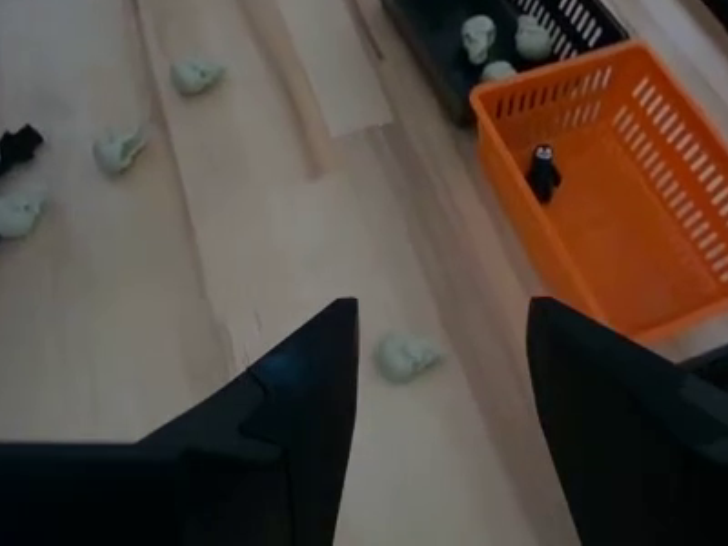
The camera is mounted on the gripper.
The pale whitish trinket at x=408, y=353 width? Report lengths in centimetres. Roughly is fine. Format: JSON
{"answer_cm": 3}
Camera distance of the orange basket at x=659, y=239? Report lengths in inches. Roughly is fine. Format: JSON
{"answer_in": 13}
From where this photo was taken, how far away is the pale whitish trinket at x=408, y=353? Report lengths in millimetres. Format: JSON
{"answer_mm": 294}
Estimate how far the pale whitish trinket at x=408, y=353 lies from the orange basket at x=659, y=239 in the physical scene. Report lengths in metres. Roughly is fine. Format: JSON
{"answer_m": 0.16}
